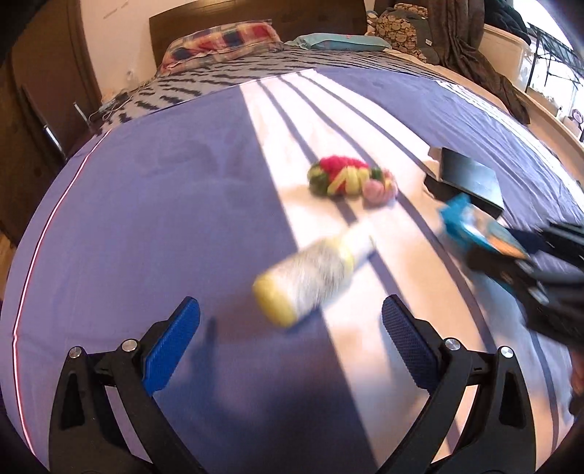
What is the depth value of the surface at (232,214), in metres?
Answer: 0.178 m
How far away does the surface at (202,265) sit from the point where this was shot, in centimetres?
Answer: 14.9 cm
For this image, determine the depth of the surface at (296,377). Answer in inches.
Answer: 4.0 in
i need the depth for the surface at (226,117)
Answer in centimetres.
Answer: 31.3 cm
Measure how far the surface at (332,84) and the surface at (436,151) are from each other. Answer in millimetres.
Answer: 311 mm
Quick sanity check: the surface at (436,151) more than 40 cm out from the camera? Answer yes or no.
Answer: no
